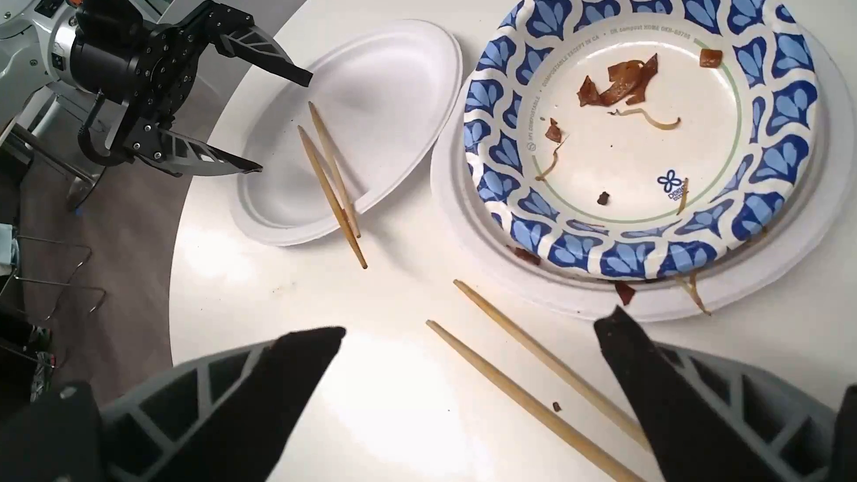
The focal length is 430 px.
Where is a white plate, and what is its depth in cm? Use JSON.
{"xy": [384, 89], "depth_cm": 40.4}
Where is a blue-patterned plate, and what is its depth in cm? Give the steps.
Position in the image: (669, 1)
Endpoints: (464, 116), (811, 108)
Size in the image = sqrt((811 - 464)**2 + (116 - 108)**2) = 347 px
Physical size ~ 17.5 cm
Distance = focal length * physical size / size in the image = 430 * 17.5 / 347 = 21.7 cm
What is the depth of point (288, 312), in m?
0.32
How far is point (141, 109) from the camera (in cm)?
29.5
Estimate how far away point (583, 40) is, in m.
0.26
